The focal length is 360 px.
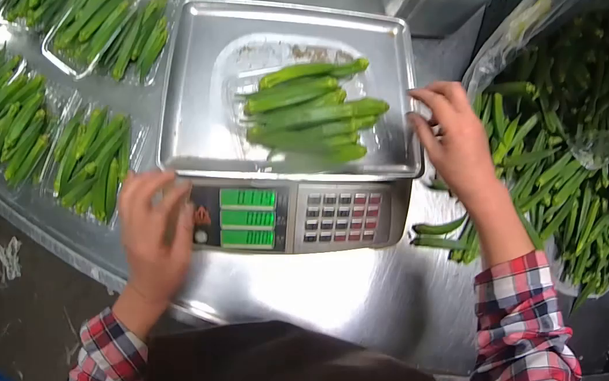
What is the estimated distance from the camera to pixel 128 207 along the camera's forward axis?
314 millimetres

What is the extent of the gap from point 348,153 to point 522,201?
0.384 m

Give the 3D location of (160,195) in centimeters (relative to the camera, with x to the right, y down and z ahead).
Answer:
(-13.6, 0.8, 31.8)

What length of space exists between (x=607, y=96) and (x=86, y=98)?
3.097ft

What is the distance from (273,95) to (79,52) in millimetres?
326

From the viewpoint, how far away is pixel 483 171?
32.5cm

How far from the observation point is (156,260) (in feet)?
1.007

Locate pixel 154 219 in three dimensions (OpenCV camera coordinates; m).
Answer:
(-0.137, 0.031, 0.307)

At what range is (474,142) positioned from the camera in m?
0.322

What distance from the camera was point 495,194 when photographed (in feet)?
1.075

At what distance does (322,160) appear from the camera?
1.391 feet

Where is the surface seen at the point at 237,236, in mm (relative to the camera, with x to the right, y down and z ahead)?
(-90, 64, 481)

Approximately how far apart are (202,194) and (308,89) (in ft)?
0.611

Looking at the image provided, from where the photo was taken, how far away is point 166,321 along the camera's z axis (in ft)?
1.469

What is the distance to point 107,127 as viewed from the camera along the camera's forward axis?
475 millimetres

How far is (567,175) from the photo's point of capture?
0.532 metres
